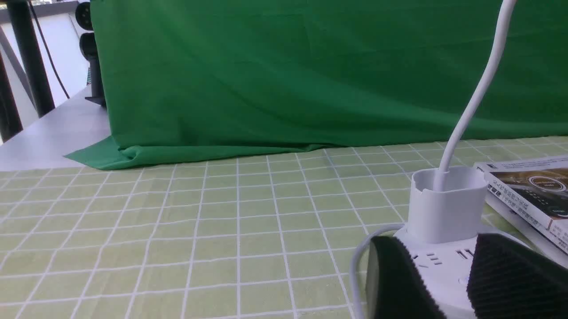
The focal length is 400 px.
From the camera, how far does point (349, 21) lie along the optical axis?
1.910 feet

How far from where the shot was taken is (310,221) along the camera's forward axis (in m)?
0.478

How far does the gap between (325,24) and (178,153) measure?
11.97 inches

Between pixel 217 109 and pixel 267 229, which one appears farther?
pixel 217 109

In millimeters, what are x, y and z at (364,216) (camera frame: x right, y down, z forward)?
(94, 63, 483)

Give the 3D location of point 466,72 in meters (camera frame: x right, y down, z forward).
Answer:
(0.281, -0.144, 0.628)

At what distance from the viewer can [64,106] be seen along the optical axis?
102.4 centimetres

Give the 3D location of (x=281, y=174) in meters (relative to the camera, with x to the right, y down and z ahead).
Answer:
(-0.007, 0.015, 0.601)

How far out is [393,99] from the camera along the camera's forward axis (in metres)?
0.649

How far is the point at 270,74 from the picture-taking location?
0.613m

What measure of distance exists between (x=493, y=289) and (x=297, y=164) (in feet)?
1.737

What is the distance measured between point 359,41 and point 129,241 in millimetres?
420

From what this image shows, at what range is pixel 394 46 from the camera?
60.3 cm

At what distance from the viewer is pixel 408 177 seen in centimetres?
57.2

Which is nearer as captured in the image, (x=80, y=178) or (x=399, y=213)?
(x=399, y=213)

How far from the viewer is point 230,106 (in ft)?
2.089

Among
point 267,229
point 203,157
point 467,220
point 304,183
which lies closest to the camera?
point 467,220

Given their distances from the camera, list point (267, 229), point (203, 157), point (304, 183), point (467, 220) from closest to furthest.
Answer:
1. point (467, 220)
2. point (267, 229)
3. point (304, 183)
4. point (203, 157)

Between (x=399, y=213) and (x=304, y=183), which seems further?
(x=304, y=183)

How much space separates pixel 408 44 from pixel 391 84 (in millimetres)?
64

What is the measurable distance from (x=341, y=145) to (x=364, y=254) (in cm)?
29.2

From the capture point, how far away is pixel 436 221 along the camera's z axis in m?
0.367

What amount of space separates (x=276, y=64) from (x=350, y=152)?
0.187 meters
